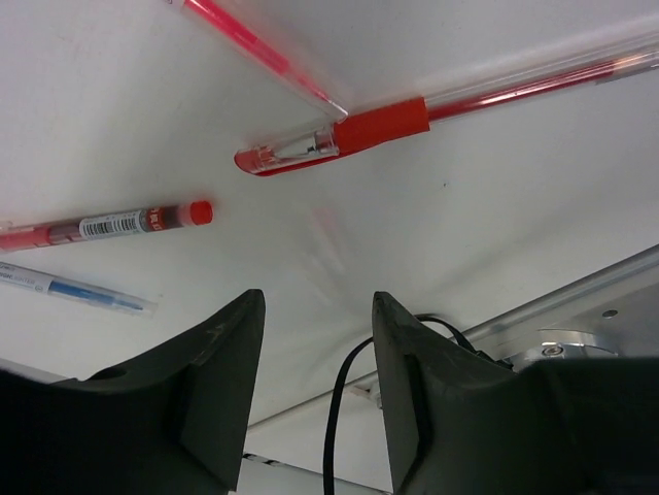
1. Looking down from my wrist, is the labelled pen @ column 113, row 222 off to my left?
Yes
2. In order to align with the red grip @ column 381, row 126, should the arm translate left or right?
That's right.
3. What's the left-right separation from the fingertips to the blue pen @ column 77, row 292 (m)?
That's 0.130 metres left.
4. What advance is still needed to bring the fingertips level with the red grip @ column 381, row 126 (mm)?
About 29 millimetres, forward only.
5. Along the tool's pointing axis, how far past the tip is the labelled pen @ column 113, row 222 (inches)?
The labelled pen @ column 113, row 222 is 1.3 inches ahead.
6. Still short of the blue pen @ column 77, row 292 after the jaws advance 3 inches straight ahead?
No
